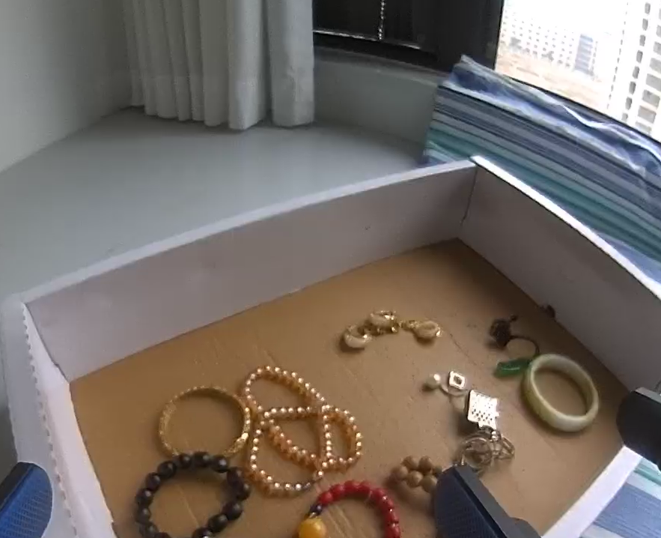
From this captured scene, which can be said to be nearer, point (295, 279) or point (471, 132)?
point (295, 279)

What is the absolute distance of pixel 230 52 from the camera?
2.216 ft

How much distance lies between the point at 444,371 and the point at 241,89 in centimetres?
55.9

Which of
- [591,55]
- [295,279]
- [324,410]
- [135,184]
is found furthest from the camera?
[591,55]

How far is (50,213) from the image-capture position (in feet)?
1.759

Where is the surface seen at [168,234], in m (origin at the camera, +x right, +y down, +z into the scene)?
(-0.184, -0.042, 0.507)

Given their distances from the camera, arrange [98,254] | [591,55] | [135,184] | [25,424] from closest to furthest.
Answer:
[25,424] → [98,254] → [135,184] → [591,55]

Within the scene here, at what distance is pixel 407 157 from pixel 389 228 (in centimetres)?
29.1

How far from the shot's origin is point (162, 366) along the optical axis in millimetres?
349

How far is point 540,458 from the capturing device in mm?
314

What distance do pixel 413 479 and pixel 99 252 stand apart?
15.90 inches

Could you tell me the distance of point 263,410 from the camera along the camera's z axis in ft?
1.058

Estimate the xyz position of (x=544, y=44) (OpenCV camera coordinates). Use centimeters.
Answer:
(39.5, -40.5, 69.5)

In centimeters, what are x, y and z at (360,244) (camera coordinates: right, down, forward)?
(2.9, -2.4, 44.8)

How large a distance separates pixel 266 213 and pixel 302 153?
0.360 m

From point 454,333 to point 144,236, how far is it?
1.152 feet

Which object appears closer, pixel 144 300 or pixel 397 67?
pixel 144 300

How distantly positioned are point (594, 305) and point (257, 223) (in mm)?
324

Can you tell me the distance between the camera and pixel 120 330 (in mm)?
331

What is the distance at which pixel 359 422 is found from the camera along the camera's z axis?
0.328m

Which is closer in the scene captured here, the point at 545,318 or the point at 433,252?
the point at 545,318

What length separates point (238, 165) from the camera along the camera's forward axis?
2.138 ft

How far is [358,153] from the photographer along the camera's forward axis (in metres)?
0.706
